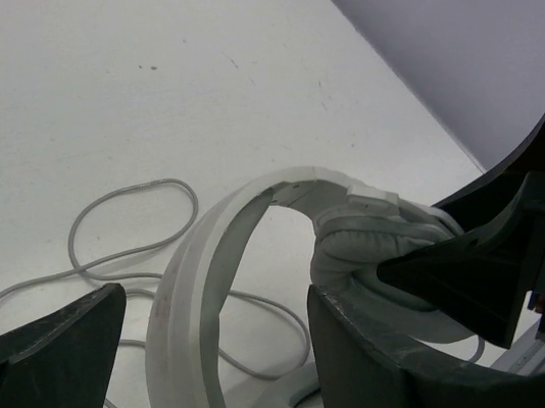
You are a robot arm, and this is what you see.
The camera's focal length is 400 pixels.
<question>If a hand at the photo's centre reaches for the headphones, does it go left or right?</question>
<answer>Right</answer>
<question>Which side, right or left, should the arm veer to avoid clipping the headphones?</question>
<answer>Left</answer>
